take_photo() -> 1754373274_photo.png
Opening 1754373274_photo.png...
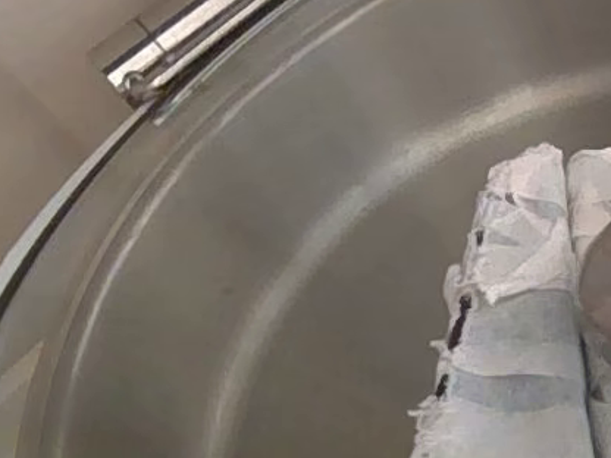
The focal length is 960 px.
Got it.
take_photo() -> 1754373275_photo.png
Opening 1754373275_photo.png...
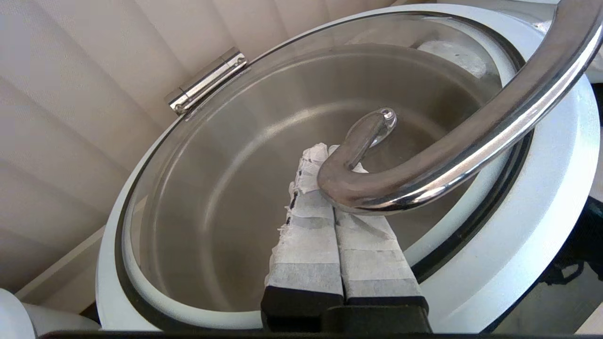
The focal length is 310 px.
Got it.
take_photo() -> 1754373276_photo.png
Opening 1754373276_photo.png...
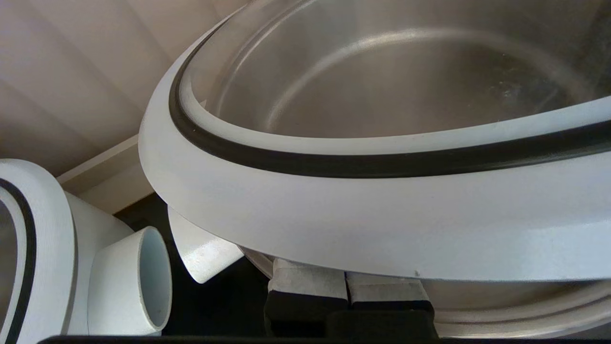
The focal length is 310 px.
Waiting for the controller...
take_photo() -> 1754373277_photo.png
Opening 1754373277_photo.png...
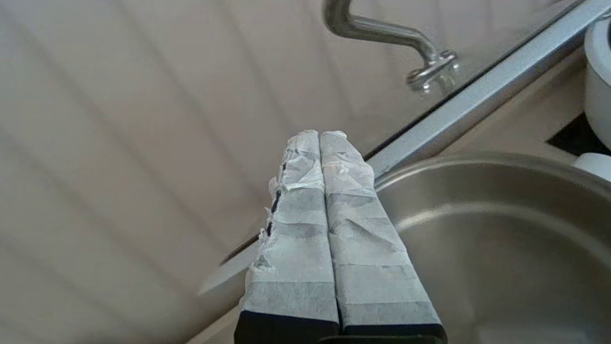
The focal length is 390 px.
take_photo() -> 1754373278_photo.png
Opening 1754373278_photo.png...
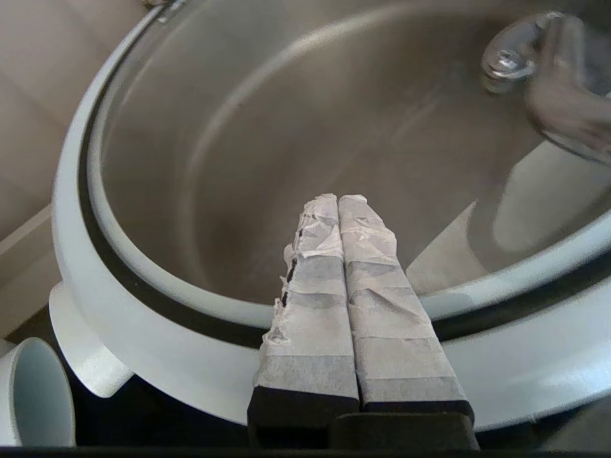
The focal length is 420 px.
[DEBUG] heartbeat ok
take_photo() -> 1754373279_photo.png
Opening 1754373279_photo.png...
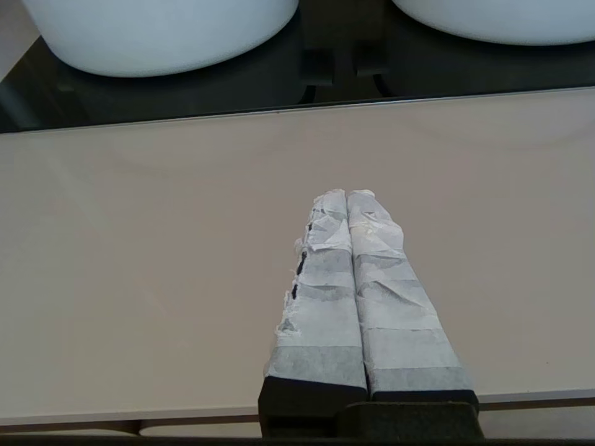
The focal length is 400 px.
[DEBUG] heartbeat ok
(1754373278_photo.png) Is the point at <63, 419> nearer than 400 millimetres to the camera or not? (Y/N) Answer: Y
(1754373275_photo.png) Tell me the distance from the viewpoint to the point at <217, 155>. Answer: It's 366 millimetres away.
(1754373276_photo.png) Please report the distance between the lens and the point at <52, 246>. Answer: The camera is 214 millimetres from the point at <52, 246>.
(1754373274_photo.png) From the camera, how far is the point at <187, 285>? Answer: About 365 millimetres.
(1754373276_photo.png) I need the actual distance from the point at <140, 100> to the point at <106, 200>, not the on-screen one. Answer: Roughly 135 millimetres.
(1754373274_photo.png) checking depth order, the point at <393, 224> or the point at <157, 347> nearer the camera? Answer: The nearer one is the point at <157, 347>.
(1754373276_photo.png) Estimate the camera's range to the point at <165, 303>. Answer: Estimated at 234 millimetres.
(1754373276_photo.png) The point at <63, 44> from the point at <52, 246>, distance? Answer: Estimated: 234 millimetres.
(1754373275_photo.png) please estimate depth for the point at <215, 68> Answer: Around 389 millimetres.
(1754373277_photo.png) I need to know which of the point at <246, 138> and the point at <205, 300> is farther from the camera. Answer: My answer is the point at <205, 300>.
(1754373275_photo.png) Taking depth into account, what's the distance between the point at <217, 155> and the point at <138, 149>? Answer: Around 149 millimetres, point to point.
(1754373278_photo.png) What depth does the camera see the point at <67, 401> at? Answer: It's 226 millimetres away.
